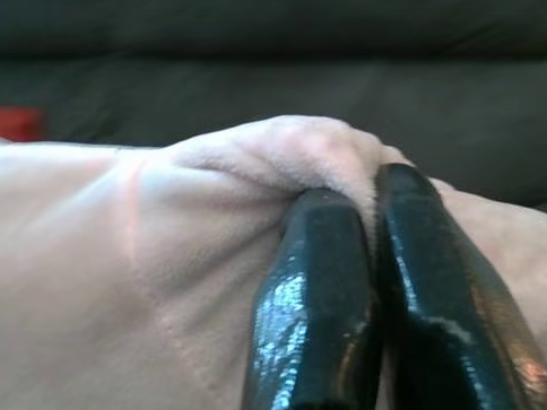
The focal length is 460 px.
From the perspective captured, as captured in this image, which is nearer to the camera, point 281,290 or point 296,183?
point 281,290

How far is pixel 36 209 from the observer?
0.335 feet

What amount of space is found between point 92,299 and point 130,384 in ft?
0.059

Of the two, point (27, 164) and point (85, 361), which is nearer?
point (85, 361)

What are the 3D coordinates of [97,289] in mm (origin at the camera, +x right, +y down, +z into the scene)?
(-35, 17, 91)

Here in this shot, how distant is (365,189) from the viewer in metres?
0.080

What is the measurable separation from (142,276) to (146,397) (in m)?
0.023

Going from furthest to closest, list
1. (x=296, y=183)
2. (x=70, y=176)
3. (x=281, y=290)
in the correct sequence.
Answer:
(x=70, y=176) → (x=296, y=183) → (x=281, y=290)

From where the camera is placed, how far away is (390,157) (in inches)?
3.65

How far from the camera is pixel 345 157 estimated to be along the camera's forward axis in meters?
0.085

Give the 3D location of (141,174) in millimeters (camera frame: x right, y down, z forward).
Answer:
(-29, -7, 102)

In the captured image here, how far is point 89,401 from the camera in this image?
8.8 centimetres

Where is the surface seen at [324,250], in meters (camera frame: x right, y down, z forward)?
(0.007, 0.006, 0.064)

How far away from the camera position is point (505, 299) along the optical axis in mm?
60

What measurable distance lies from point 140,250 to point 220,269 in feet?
0.055

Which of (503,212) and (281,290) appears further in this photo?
(503,212)

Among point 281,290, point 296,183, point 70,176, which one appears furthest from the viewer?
point 70,176

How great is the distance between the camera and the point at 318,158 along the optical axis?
8.5 centimetres

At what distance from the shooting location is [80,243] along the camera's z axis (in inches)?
3.78

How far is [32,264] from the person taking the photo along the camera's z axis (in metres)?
0.093

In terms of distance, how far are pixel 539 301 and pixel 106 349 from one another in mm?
85

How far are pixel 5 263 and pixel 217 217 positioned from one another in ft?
0.142
